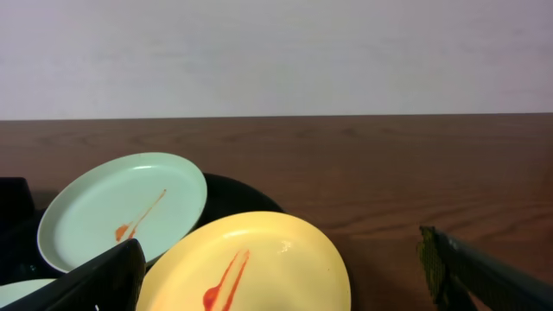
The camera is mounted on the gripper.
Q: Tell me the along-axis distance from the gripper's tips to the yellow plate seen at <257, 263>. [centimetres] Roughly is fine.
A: Around 13 cm forward.
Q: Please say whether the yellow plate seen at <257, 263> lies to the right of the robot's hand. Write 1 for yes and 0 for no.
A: 0
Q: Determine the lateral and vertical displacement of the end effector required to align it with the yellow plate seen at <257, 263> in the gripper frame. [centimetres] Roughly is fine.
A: Move the gripper 2 cm left and 14 cm down.
